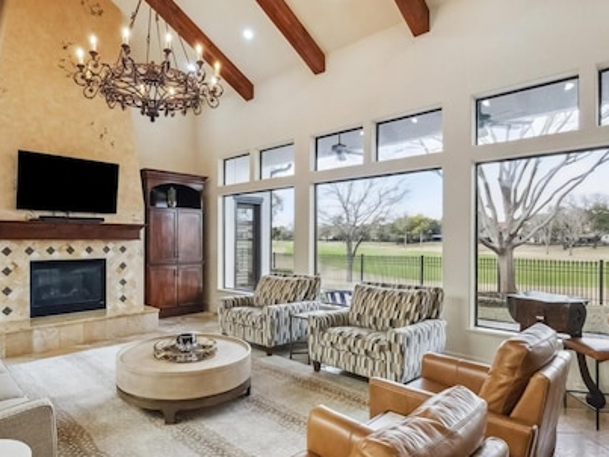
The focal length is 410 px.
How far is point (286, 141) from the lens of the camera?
22.4 ft

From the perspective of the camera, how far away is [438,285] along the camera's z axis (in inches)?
207

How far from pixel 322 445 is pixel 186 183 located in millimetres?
6457

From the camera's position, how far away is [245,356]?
11.9 ft

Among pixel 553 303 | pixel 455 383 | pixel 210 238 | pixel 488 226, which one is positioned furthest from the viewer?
pixel 210 238

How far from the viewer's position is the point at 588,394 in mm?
3982

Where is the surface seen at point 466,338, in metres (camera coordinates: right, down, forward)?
(1.80, 1.25, 4.91)

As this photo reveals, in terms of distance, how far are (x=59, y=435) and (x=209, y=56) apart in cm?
589

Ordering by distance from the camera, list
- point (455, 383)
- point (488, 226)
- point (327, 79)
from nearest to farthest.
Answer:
point (455, 383)
point (488, 226)
point (327, 79)

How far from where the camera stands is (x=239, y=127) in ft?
24.7

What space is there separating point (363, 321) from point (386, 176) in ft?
6.89

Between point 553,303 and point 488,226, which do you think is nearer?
point 553,303

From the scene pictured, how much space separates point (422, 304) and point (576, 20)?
308cm

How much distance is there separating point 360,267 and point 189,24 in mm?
4690

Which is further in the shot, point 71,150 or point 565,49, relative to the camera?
point 71,150

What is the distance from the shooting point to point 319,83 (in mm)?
6379

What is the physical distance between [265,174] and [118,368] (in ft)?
14.9

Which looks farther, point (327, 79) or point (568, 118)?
point (327, 79)

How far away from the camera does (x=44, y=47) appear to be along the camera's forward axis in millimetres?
5602

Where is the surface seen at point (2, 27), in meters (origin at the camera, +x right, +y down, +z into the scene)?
(-4.13, -2.73, 5.30)

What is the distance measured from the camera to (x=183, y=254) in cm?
747

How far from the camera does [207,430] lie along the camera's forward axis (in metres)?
3.07

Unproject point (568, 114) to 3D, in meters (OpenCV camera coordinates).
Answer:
(2.58, -1.12, 4.45)
